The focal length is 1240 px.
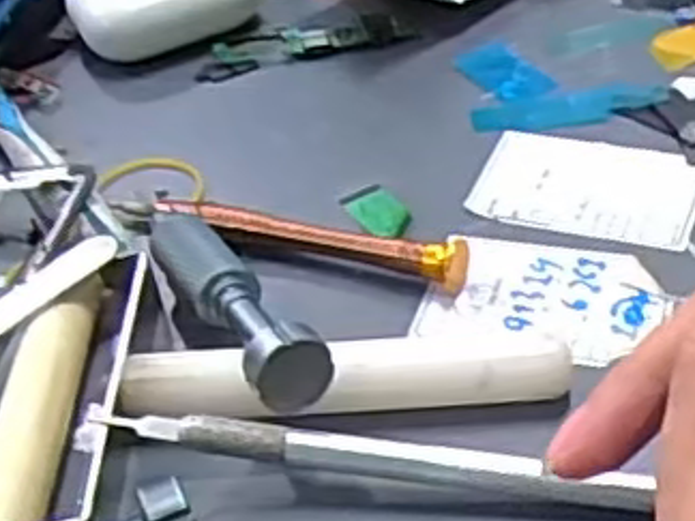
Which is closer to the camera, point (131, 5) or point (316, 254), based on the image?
point (316, 254)

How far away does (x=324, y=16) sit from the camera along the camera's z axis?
16.55 inches

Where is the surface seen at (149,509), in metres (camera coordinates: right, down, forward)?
(-0.039, 0.049, 0.246)

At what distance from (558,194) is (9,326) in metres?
0.143

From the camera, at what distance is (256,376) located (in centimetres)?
25.9

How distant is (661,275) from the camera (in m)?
0.302

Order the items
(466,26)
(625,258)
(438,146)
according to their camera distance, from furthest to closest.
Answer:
(466,26), (438,146), (625,258)

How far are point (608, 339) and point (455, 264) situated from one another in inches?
1.66

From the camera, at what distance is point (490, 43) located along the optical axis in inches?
15.39

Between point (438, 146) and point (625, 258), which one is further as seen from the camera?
point (438, 146)

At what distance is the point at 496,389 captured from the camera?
0.270 meters

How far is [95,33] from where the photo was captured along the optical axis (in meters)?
0.405

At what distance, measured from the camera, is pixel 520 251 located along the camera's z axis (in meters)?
0.314

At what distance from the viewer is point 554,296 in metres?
0.300

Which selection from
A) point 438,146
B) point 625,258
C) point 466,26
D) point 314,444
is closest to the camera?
point 314,444

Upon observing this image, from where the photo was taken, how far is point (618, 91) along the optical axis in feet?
1.184

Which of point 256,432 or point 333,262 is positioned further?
point 333,262

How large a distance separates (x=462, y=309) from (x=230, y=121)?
0.380 ft

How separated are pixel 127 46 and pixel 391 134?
3.78 inches

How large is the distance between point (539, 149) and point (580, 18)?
74 mm

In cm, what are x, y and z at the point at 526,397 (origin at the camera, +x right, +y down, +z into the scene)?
(3.9, 3.0, 27.1)

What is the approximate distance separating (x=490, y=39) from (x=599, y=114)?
54 millimetres

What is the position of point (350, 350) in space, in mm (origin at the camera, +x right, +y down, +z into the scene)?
(1, 20, 273)
